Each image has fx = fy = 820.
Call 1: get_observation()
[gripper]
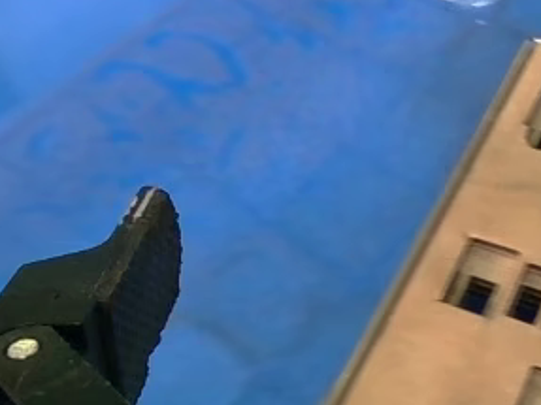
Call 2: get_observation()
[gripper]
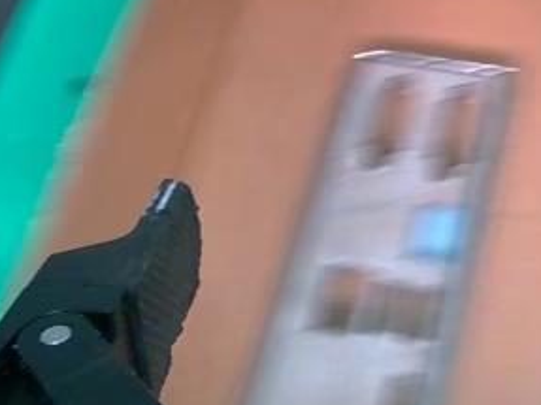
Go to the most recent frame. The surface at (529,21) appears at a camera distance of 273 mm.
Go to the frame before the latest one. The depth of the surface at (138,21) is 257 mm.
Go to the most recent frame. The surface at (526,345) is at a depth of 226 mm.
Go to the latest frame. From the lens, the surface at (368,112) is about 275 mm away.
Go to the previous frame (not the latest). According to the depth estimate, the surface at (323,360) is 174 mm from the camera.
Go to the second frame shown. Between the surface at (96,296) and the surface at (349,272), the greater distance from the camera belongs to the surface at (349,272).
